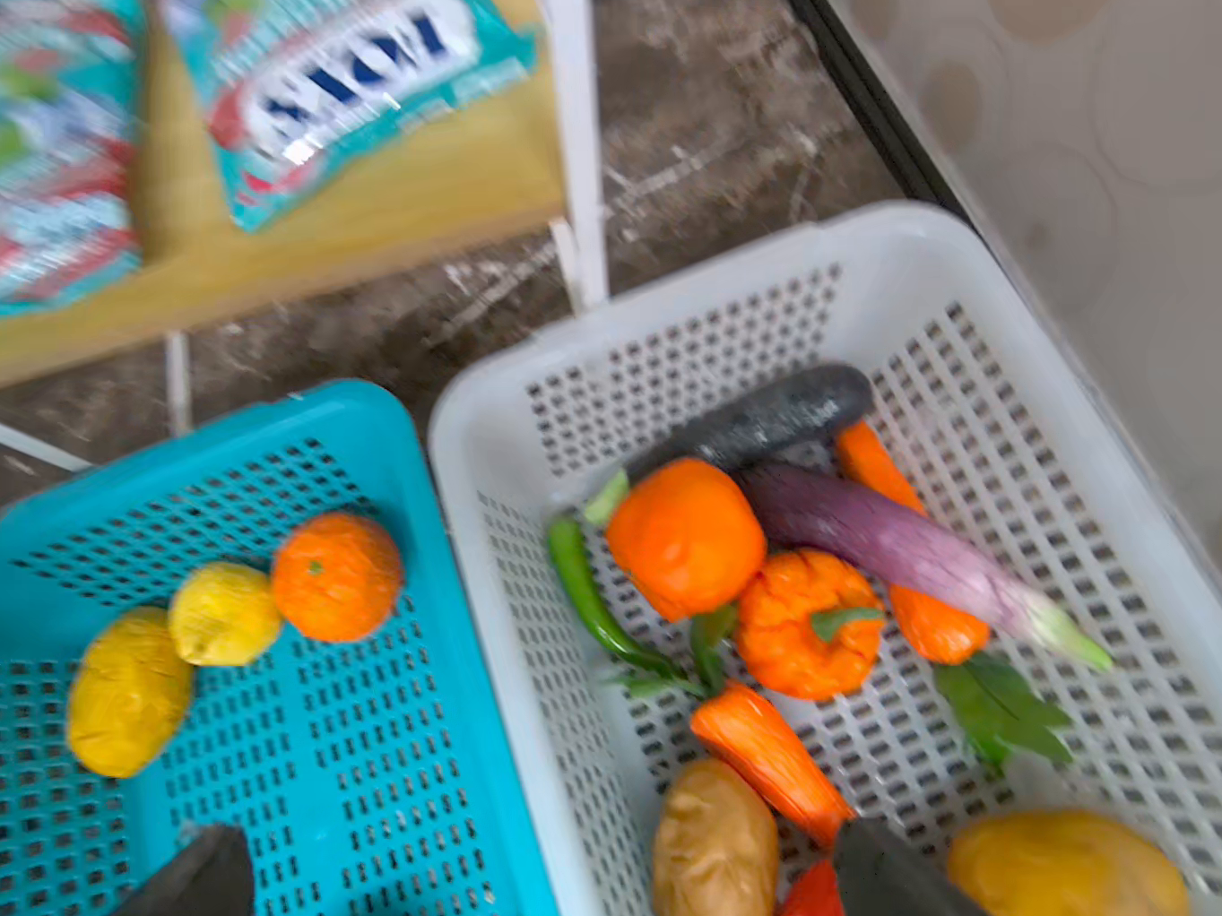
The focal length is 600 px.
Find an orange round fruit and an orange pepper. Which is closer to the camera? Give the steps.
Orange round fruit: at (337, 574), depth ≈ 31.3 cm
Orange pepper: at (685, 536), depth ≈ 28.2 cm
Comparison: 28.2 < 31.3
Closer: orange pepper
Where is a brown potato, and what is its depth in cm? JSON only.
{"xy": [714, 872], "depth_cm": 25.2}
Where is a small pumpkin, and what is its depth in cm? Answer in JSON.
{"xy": [806, 619], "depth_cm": 28.3}
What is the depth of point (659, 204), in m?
0.417
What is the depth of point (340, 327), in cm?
42.1
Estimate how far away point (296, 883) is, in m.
0.327
